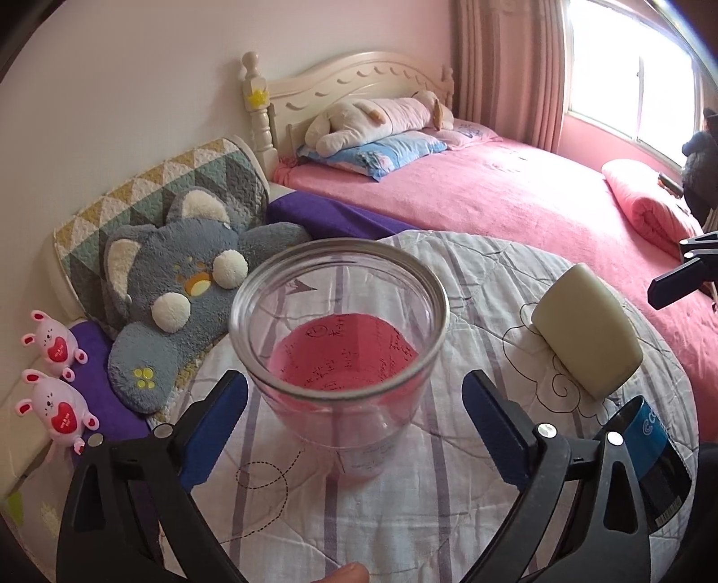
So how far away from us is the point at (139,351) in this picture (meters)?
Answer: 0.459 m or so.
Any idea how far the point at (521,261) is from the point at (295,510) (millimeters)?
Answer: Looks like 340 mm.
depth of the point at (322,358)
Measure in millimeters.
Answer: 135 mm or so.
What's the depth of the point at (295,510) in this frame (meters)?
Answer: Estimated at 0.131 m.
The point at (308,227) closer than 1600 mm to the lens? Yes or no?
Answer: Yes.
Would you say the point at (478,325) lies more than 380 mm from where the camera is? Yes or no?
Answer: No.
